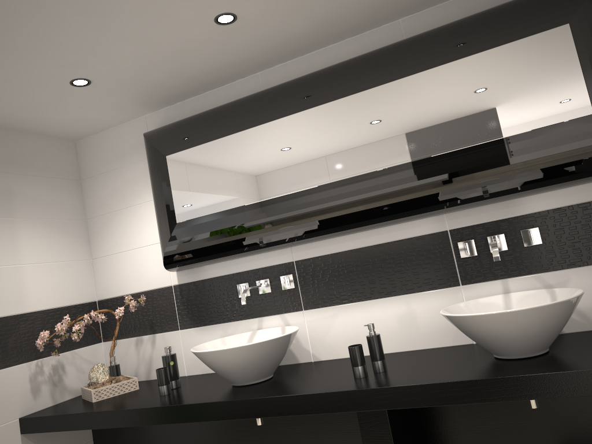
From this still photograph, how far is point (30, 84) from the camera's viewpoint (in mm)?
2619

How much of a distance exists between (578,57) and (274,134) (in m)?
1.41

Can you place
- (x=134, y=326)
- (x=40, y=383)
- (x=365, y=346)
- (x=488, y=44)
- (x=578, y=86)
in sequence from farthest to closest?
(x=134, y=326), (x=40, y=383), (x=365, y=346), (x=488, y=44), (x=578, y=86)

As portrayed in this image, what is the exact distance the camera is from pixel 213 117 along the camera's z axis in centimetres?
286

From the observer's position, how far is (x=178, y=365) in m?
3.17

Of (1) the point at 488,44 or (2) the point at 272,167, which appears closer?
(1) the point at 488,44

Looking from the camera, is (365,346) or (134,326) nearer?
(365,346)

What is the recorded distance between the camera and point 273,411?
2161 mm

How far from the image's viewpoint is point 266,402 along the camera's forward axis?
2.18 meters

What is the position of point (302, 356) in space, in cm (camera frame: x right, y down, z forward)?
(3, 84, 283)

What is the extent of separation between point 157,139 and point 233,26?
91 cm

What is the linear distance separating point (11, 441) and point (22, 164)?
1.59m

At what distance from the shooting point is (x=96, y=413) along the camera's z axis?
101 inches

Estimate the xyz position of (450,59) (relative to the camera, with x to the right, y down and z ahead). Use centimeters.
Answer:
(70, -66, 231)

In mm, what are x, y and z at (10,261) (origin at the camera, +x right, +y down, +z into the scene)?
(-1649, 326, 2962)

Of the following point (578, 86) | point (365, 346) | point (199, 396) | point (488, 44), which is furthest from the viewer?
point (365, 346)

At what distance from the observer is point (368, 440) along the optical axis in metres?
1.99

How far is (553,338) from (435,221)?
785mm

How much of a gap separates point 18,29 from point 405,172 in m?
1.77

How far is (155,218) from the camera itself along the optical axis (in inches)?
129

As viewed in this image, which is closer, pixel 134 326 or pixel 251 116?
pixel 251 116

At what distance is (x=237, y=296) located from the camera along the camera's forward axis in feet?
9.89

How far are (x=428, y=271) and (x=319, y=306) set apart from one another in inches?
24.5
